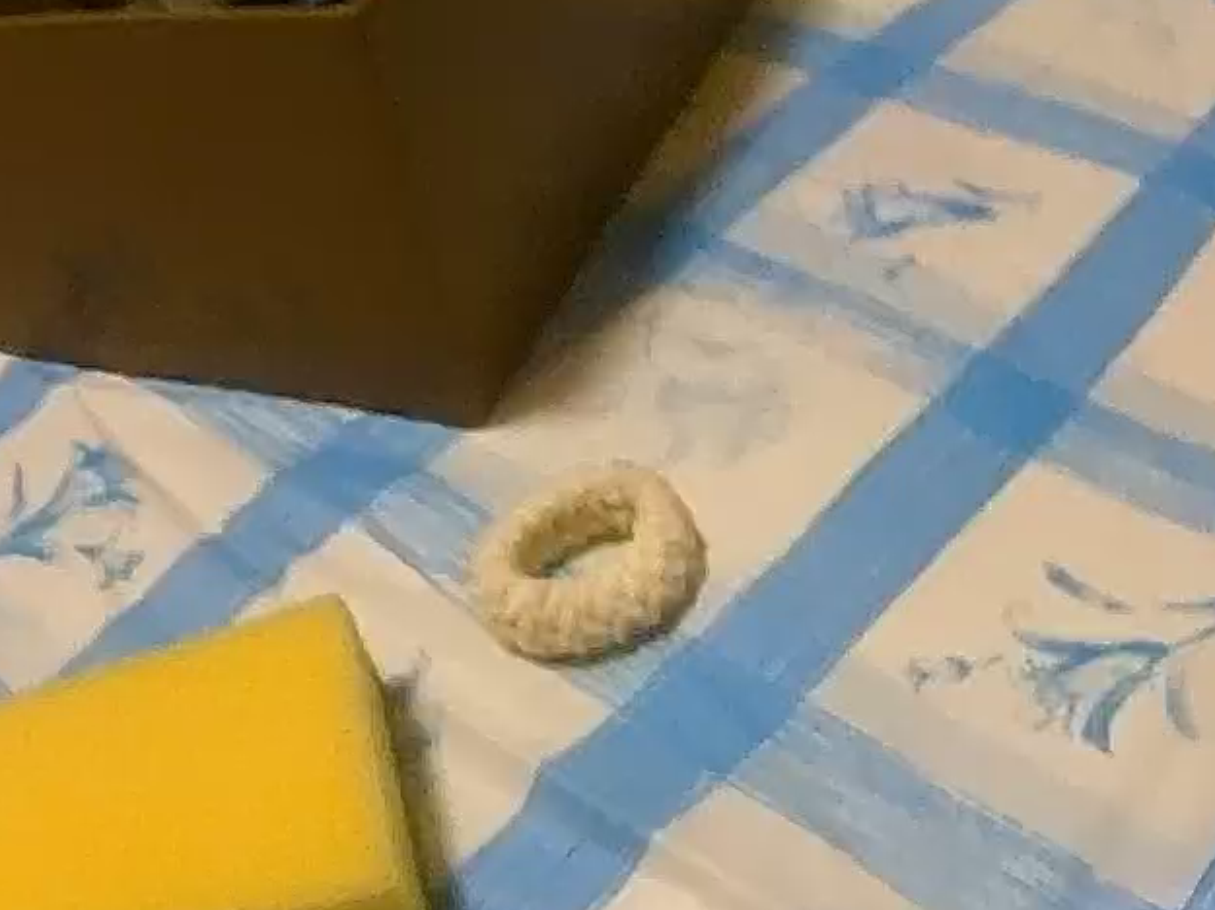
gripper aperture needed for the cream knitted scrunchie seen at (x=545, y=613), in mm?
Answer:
Maybe 49 millimeters.
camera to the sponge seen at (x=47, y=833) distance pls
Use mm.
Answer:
Looks like 260 millimeters.
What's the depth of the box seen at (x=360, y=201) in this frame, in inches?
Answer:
Somewhere near 12.2 inches.
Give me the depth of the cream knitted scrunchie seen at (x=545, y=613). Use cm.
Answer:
The depth is 30.0 centimeters.
